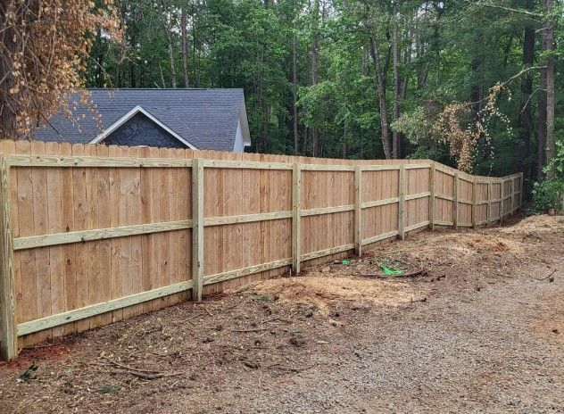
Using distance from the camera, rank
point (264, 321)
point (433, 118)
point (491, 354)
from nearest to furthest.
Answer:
point (491, 354)
point (264, 321)
point (433, 118)

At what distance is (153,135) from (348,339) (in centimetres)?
1337

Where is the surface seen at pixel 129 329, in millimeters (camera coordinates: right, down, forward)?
(-1419, 1145, 4422)

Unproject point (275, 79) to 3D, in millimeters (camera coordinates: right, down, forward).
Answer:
(-484, -9189, 34250)

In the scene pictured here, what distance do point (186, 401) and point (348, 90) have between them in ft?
82.3

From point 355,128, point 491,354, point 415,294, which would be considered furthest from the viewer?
point 355,128

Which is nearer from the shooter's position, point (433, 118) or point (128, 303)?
point (128, 303)

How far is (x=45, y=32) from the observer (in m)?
5.54

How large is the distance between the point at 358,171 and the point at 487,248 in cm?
287

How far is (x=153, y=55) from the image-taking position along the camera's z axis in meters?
33.8

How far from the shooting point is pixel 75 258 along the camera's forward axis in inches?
163

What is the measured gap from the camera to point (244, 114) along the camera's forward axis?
2070 centimetres

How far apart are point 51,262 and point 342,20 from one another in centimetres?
1962

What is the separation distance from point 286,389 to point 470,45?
19.5 meters

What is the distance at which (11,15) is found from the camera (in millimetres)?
4750

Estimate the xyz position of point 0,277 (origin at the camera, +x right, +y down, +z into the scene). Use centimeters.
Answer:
(-211, 53, 356)

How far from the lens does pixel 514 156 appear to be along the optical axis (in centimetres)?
2198

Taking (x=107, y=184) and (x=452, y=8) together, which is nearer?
(x=107, y=184)

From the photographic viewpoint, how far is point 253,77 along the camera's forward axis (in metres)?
33.4

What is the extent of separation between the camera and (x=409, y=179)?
10312mm

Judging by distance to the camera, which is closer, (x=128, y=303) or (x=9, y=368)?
(x=9, y=368)

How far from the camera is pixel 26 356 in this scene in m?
3.70

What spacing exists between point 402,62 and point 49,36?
78.4 ft
